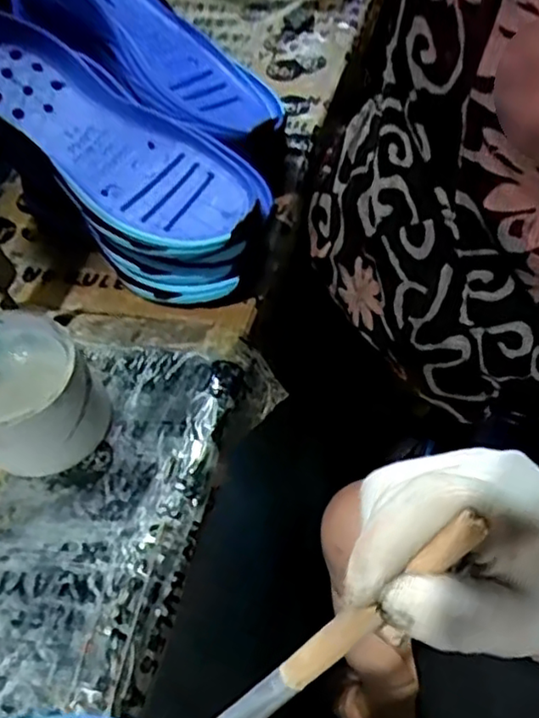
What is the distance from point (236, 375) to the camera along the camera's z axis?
44.2 cm

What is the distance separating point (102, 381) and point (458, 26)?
1.007ft

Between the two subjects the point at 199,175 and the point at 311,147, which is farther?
the point at 311,147

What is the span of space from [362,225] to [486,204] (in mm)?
109

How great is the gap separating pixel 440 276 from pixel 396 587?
0.35m

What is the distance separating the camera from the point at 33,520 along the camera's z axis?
388 mm

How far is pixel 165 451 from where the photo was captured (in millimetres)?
407

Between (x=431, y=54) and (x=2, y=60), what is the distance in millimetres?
257

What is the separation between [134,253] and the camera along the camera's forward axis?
0.46 meters

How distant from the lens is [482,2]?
15.70 inches

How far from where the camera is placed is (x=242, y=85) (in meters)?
0.53

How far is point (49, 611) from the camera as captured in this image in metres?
0.35

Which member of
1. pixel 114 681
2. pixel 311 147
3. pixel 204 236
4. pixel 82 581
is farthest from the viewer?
pixel 311 147

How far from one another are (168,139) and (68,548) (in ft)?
0.85

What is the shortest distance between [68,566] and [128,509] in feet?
0.15

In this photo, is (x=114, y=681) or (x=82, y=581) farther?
(x=82, y=581)

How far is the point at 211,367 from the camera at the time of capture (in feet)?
1.46

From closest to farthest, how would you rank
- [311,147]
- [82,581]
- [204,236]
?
[82,581], [204,236], [311,147]

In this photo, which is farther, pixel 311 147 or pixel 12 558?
pixel 311 147

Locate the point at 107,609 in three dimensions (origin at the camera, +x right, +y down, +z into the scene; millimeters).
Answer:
(-85, 135, 344)

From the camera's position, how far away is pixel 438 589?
0.590 ft

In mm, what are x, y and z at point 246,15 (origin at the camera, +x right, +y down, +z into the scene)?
(-9, -292, 671)

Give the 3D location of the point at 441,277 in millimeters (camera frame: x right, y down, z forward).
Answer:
(134, -58, 499)
